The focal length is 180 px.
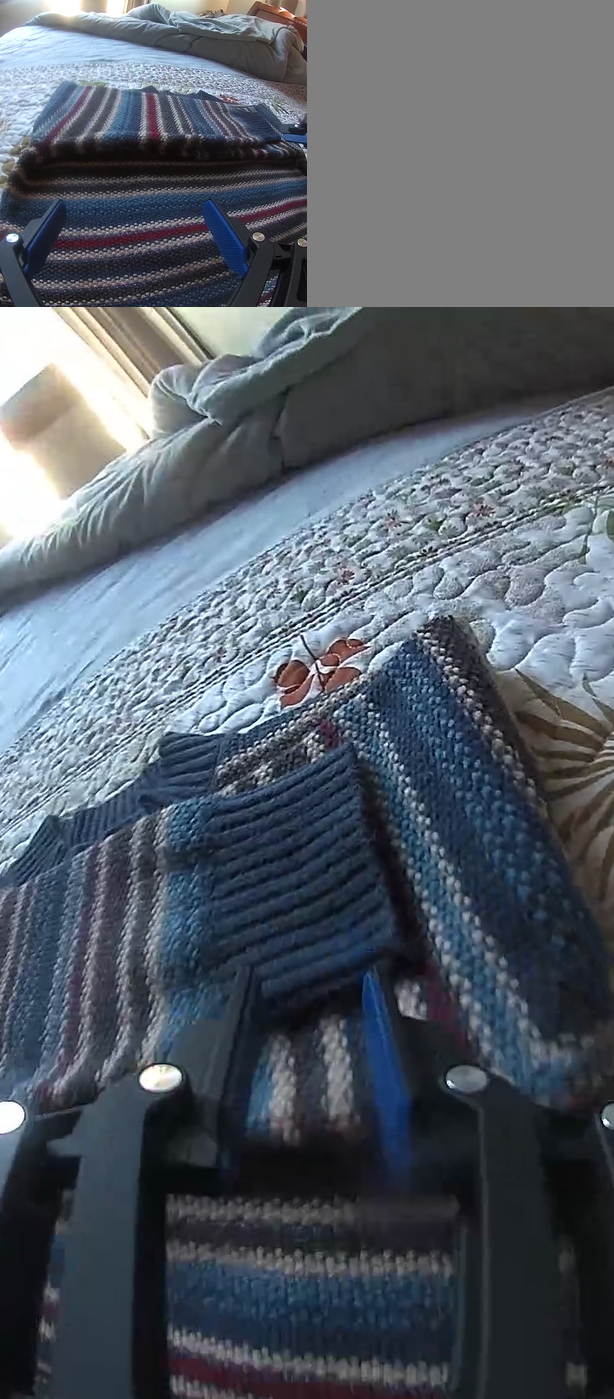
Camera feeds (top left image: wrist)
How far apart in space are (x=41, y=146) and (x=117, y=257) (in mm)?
132

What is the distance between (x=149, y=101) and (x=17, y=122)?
0.735 ft

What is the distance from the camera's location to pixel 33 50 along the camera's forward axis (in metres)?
0.54

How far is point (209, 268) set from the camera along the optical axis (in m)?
0.13

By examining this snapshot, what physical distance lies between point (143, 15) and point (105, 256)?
1.22 metres

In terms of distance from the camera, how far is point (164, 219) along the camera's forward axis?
15.9 centimetres

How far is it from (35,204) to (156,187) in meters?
0.12

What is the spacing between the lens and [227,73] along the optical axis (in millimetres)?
596

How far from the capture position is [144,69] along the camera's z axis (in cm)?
47.7

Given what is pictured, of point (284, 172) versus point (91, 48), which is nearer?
point (284, 172)

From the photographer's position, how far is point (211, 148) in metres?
0.22

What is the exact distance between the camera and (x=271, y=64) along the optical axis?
0.62 meters

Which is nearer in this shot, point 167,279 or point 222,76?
point 167,279

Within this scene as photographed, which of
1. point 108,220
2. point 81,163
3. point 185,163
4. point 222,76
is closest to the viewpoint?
point 108,220

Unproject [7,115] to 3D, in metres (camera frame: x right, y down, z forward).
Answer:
(-0.253, -0.066, 0.231)

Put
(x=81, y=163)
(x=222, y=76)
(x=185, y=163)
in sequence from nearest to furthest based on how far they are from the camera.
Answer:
(x=81, y=163), (x=185, y=163), (x=222, y=76)

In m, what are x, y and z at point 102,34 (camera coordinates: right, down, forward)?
(-0.248, -0.622, 0.753)

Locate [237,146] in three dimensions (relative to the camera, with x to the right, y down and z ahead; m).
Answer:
(0.121, -0.009, 0.239)

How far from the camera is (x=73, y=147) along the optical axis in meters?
0.18

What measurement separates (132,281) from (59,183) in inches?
4.59

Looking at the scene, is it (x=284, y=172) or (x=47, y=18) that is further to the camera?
(x=47, y=18)

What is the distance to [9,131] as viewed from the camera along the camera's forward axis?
207mm

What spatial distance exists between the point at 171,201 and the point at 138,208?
0.110 feet
